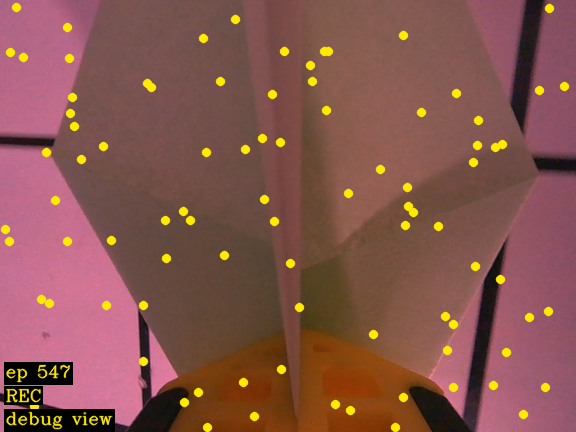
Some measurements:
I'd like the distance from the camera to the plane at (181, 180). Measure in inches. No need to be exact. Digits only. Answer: 3
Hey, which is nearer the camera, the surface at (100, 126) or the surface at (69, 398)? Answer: surface at (100, 126)
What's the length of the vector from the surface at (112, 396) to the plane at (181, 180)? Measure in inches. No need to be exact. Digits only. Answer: 4
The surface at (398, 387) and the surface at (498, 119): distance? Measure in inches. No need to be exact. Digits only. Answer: 2
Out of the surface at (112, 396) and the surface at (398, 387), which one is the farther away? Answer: surface at (112, 396)
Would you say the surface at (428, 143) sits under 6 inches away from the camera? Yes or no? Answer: Yes.
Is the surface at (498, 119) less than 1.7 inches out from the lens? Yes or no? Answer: No.
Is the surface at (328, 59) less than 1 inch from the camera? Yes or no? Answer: No.
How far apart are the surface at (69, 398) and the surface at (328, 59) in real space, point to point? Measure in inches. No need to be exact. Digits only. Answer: 6
